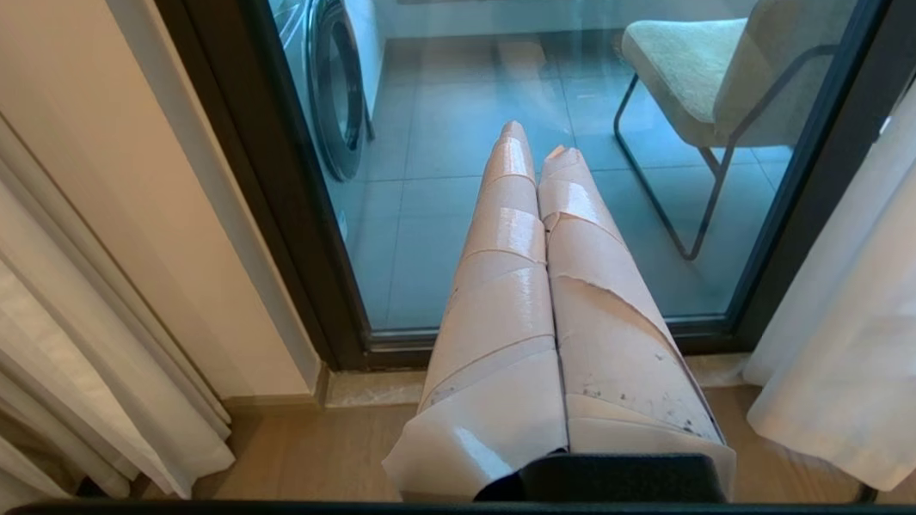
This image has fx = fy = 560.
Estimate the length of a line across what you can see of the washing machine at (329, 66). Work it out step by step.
Physical span ≈ 10.5 cm
Endpoints: (292, 76), (359, 59)
Span in pixels = √((359 − 292)² + (76 − 59)²) = 69 px
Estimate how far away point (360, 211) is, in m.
1.048
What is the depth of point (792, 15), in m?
0.788
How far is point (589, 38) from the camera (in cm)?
80.9
